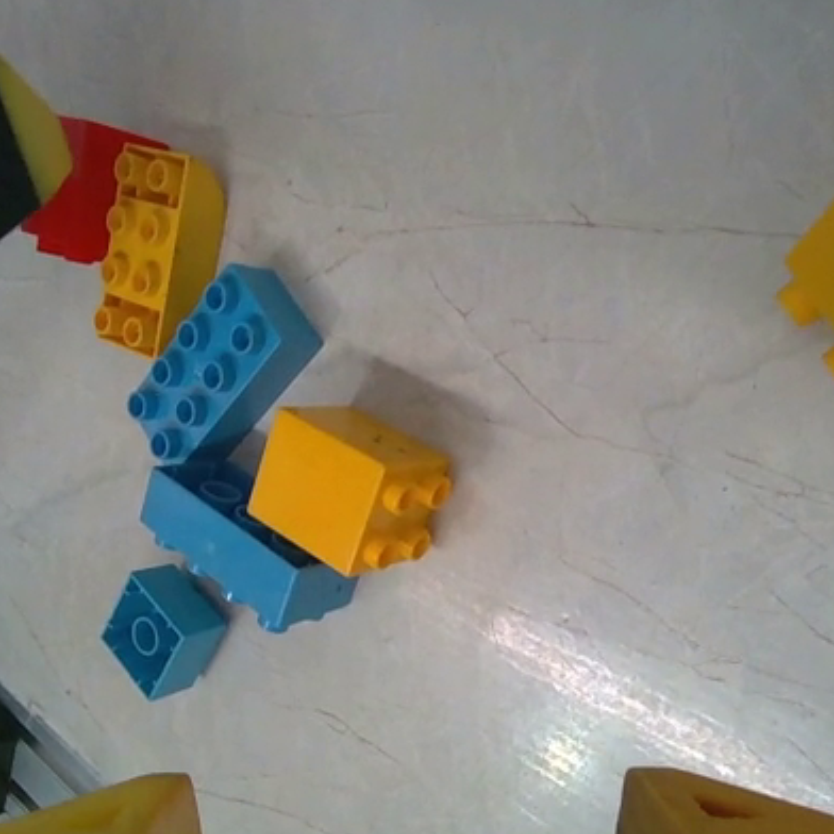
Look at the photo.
<question>Sweeping across the image from its left edge, which of the smooth blue brick at <235, 356> or the red lego at <69, 228> would the gripper draw level with first?
A) the red lego
B) the smooth blue brick</question>
<answer>A</answer>
<question>To find the red lego at <69, 228> in a copy of this photo flipped top-to-bottom, should you look on the left or right?
A) right
B) left</question>
<answer>B</answer>
<question>From the camera's view, to sweep the smooth blue brick at <235, 356> away from the gripper, do you sweep to the left?
A) no
B) yes</question>
<answer>B</answer>
